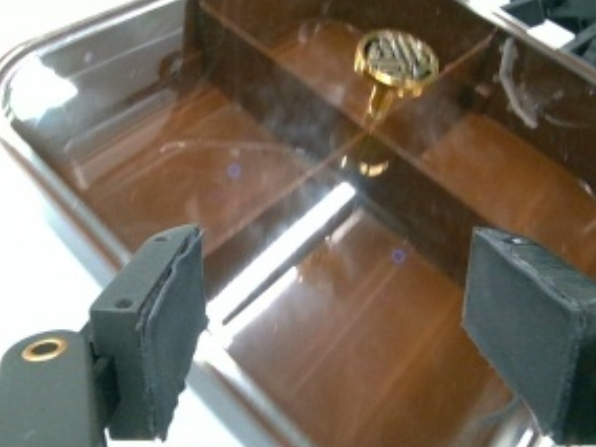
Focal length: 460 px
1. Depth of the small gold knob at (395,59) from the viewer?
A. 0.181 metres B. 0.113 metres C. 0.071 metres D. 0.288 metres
A.
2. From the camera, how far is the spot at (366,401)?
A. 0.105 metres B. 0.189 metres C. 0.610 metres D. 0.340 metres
B.
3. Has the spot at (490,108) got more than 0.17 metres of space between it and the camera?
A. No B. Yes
B.
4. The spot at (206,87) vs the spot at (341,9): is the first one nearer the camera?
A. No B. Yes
B.
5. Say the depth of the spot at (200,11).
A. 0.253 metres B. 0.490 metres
A.
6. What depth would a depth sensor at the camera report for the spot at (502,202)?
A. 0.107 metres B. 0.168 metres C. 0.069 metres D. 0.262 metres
D.
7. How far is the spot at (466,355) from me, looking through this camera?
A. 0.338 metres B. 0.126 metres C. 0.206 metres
C.
